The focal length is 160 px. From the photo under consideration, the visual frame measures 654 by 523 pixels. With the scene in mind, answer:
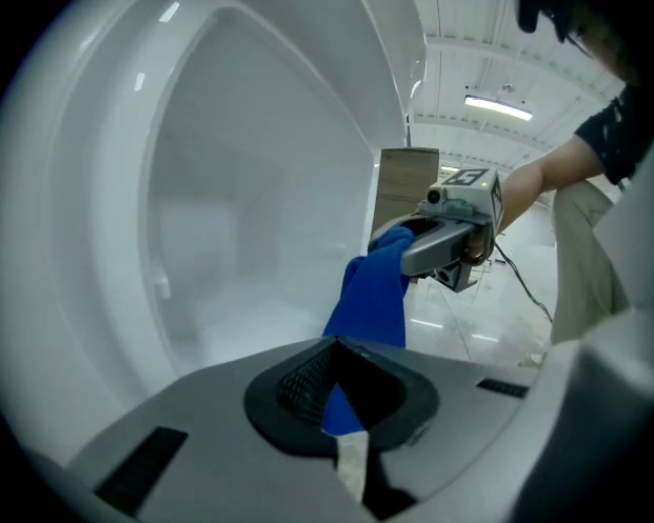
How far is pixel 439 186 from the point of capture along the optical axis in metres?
0.166

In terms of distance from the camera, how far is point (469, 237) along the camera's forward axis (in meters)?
0.127

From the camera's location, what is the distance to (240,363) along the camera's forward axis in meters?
0.066

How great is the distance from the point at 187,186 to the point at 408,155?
0.968 meters

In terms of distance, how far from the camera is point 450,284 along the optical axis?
0.182 metres

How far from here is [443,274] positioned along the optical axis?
0.601 feet

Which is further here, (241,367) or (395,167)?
(395,167)

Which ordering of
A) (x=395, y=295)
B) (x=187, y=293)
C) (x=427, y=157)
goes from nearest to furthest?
(x=395, y=295) → (x=187, y=293) → (x=427, y=157)

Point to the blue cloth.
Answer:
(375,295)

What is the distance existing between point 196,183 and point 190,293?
0.484 ft

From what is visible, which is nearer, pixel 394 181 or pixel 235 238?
pixel 235 238

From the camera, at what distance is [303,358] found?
76mm

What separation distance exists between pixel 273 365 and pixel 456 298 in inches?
35.05

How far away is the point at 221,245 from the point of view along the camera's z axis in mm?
213

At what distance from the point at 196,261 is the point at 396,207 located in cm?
87.7

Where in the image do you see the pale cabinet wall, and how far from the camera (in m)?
[224, 222], 0.208 m

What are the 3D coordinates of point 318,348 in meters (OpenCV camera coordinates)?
(-0.005, 0.052, 0.088)

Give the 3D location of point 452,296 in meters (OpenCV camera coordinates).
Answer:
(0.625, 0.177, 0.664)

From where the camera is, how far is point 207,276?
203mm
